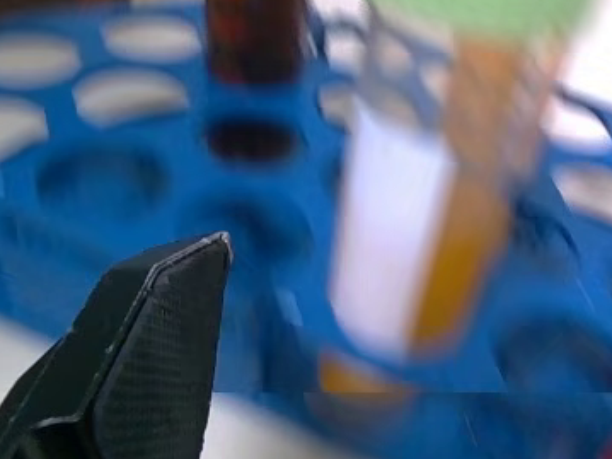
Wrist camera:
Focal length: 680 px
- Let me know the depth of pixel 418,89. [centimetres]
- 9.4cm.
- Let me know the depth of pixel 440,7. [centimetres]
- 8.4cm.
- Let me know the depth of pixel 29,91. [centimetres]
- 19.2cm.
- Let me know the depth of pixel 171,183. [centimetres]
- 16.9cm.
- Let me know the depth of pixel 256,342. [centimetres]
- 14.9cm.
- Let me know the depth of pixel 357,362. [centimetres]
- 12.9cm.
